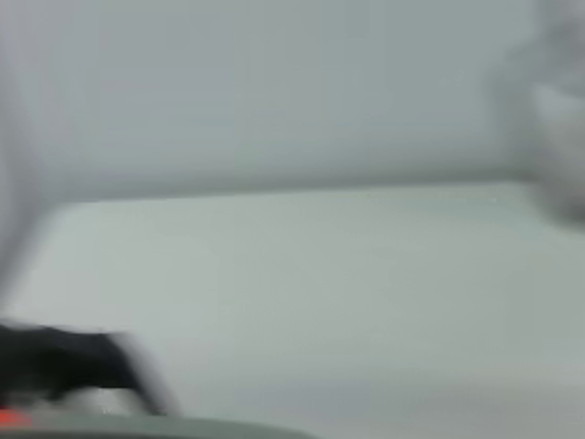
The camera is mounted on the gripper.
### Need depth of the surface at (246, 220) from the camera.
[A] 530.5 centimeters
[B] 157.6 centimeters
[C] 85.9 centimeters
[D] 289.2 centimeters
C

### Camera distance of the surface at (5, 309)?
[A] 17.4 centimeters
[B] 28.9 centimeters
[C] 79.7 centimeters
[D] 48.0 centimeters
C

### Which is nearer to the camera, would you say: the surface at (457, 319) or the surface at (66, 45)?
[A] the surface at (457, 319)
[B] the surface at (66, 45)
A

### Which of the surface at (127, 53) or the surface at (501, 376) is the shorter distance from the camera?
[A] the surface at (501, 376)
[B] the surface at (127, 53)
A

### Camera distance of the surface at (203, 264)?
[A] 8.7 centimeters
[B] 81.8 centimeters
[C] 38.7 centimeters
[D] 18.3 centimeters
B

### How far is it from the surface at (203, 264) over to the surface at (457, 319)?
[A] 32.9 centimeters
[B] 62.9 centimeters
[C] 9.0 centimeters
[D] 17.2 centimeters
D

